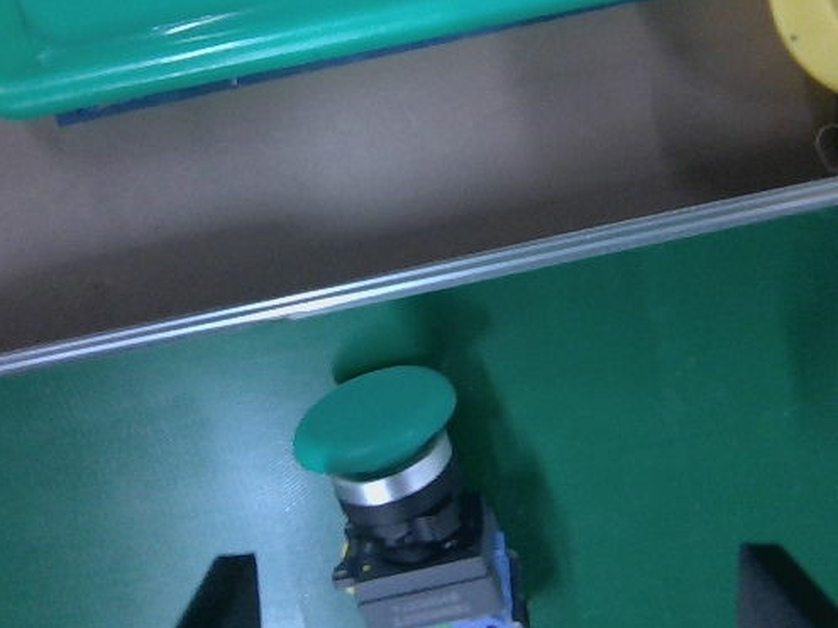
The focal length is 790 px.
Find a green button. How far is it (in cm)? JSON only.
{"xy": [366, 427], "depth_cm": 18.5}
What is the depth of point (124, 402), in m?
0.21
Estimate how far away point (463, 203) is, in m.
0.26
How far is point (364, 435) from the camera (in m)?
0.18
